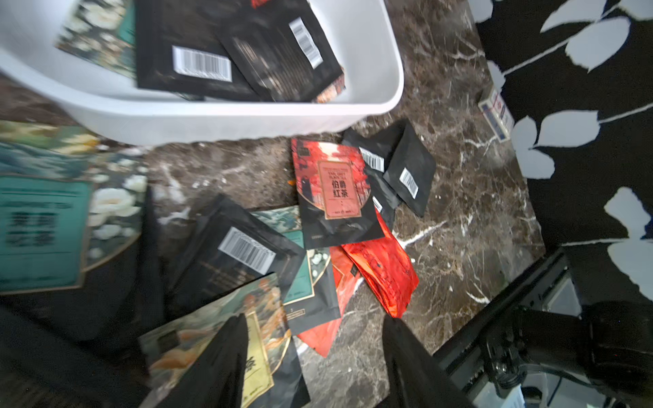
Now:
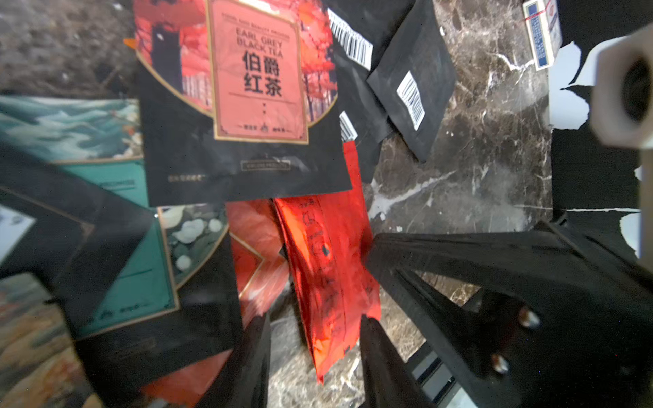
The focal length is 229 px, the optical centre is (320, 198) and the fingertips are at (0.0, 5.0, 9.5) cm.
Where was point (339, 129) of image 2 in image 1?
[373, 206]
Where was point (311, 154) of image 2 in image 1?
[363, 221]
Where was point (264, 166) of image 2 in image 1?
[344, 229]
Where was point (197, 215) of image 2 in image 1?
[319, 251]
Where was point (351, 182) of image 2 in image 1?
[383, 232]
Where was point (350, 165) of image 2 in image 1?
[381, 223]
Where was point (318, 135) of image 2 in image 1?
[365, 211]
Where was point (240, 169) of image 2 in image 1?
[335, 231]
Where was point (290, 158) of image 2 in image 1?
[354, 224]
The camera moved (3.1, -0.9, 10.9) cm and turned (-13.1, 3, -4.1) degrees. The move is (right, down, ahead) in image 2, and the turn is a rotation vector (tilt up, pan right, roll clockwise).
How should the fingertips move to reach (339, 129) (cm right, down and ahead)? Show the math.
Same point in image 1: (373, 206)
Lens distortion: small, but non-square pixels can throw off triangulation
Estimated depth ≈ 11.2 cm
Right of the camera ≈ 0.9 cm
Down from the camera ≈ -3.1 cm
From the fingertips = (right, down, depth) - fingertips = (0.9, -3.1, 11.2) - (0.0, 5.0, 9.5) = (0.9, -8.1, 1.7) cm
If I closed now, would that point be between the fingertips? no
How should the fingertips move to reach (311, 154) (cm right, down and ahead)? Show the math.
Same point in image 1: (363, 221)
Lens distortion: small
Without the rotation = (363, 221) rotated by (13.1, -3, 4.1) degrees = (351, 171)
Parallax in x = 351 - 311 = 40 px
Pixels from centre = 351 - 320 = 31 px
Depth = (focal length * move right - pixels from centre * move ahead) / parallax = (229 * 3.1 - 31 * 10.9) / 40 = (709.9 - 337.9) / 40 = 372 / 40 = 9.3 cm
Right of the camera = (x - centre x) * depth / focal length = (311 - 320) * 9.3 / 229 = -0.4 cm
Down from the camera = (y - centre y) * depth / focal length = (154 - 198) * 9.3 / 229 = -1.8 cm
From the fingertips = (right, down, depth) - fingertips = (-0.4, -1.8, 9.3) - (0.0, 5.0, 9.5) = (-0.4, -6.8, -0.2) cm
If I closed now, would that point be between the fingertips? no
